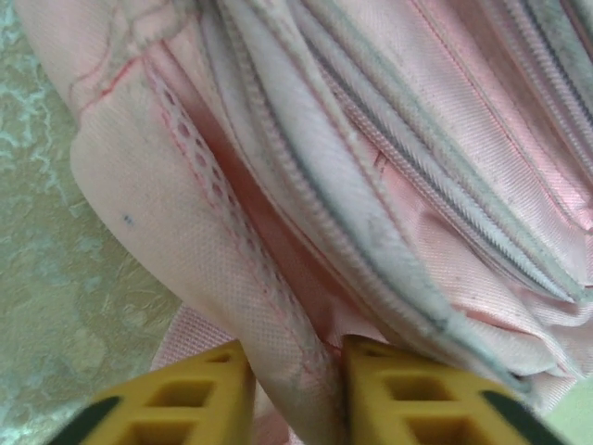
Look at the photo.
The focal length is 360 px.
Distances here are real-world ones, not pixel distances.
Prompt: Tell me the distance between pixel (522, 274) and pixel (284, 307).
Response: approx. 9.5 cm

Prompt: How far into the scene is pixel (580, 247), counting from the camera?
Response: approx. 13.8 cm

Prompt: closest to cam between pixel (119, 212) and pixel (427, 96)?
Response: pixel (119, 212)

Prompt: Depth of pixel (97, 116) from the viewer?
Response: approx. 7.6 cm

Prompt: Distance of pixel (284, 307) from the lens?
Response: approx. 7.3 cm

Prompt: Depth order question: does pixel (233, 223) come after pixel (522, 274) going away from the camera? Reply YES or NO.
Response: NO

